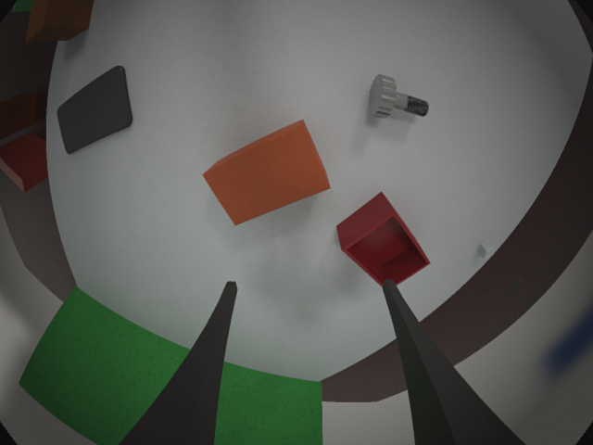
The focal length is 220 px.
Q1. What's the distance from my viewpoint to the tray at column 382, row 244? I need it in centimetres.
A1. 26.2cm

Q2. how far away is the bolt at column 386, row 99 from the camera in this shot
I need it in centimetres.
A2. 14.4cm

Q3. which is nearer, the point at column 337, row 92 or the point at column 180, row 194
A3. the point at column 337, row 92

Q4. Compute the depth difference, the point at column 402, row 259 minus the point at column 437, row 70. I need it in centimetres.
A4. 10.9cm

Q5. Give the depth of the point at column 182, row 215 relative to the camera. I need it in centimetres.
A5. 25.1cm

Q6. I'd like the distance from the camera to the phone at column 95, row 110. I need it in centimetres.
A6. 16.5cm

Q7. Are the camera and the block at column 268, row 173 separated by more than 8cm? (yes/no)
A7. yes

